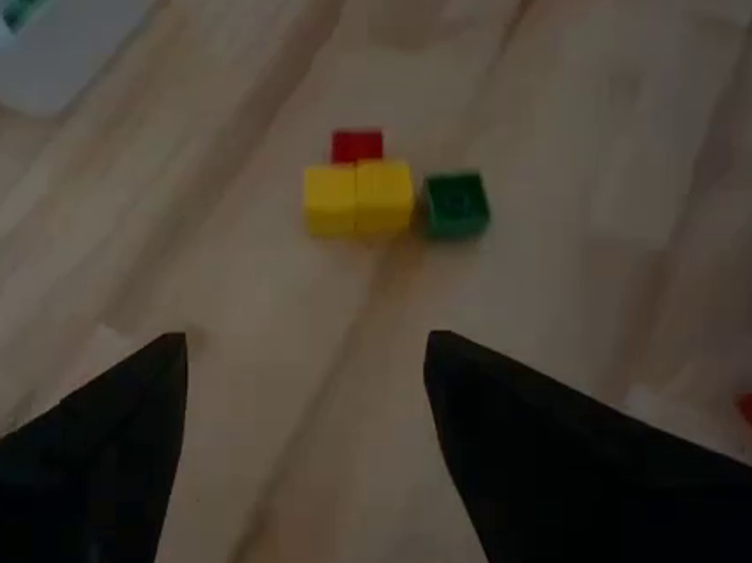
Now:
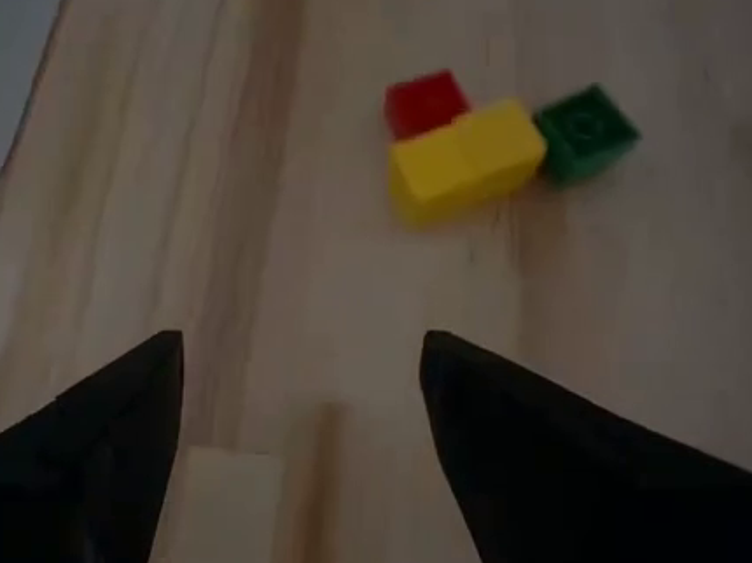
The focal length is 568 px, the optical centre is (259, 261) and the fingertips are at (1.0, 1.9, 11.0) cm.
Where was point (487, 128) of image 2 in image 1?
[377, 174]
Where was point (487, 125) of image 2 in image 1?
[379, 172]
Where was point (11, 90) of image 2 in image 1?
[89, 60]
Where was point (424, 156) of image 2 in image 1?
[323, 179]
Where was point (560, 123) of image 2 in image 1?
[440, 191]
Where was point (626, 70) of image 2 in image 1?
[524, 170]
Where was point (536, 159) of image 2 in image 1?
[406, 209]
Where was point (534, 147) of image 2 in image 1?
[404, 197]
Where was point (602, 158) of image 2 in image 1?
[457, 226]
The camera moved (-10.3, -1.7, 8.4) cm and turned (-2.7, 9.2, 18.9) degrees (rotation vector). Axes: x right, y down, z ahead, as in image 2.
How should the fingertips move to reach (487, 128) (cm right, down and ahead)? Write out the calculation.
Same point in image 1: (377, 174)
Lens distortion: small
Without the rotation = (377, 174) rotated by (2.7, -9.2, -18.9) degrees = (248, 130)
Parallax in x = 248 - 487 = -239 px
Pixels from centre = 248 - 259 = -11 px
Depth = (focal length * move right - pixels from centre * move ahead) / parallax = (568 * (-10.3) - (-11) * 8.4) / (-239) = (-5850.4 - (-92.4)) / (-239) = -5758 / (-239) = 24.1 cm
Right of the camera = (x - centre x) * depth / focal length = (487 - 259) * 24.1 / 568 = 9.7 cm
Down from the camera = (y - centre y) * depth / focal length = (128 - 261) * 24.1 / 568 = -5.6 cm
From the fingertips = (right, down, depth) - fingertips = (9.7, -5.6, 24.1) - (1.0, 1.9, 11.0) = (8.7, -7.5, 13.1) cm
Between the fingers? no
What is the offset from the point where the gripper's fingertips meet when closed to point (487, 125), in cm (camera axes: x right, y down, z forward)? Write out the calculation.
Same point in image 1: (379, 172)
Lens distortion: small
Without the rotation = (379, 172) rotated by (2.7, -9.2, -18.9) degrees = (249, 127)
Parallax in x = 249 - 487 = -238 px
Pixels from centre = 249 - 259 = -10 px
Depth = (focal length * move right - pixels from centre * move ahead) / parallax = (568 * (-10.3) - (-10) * 8.4) / (-238) = (-5850.4 - (-84)) / (-238) = -5766.4 / (-238) = 24.2 cm
Right of the camera = (x - centre x) * depth / focal length = (487 - 259) * 24.2 / 568 = 9.7 cm
Down from the camera = (y - centre y) * depth / focal length = (125 - 261) * 24.2 / 568 = -5.8 cm
From the fingertips = (right, down, depth) - fingertips = (9.7, -5.8, 24.2) - (1.0, 1.9, 11.0) = (8.7, -7.7, 13.2) cm
Between the fingers? no
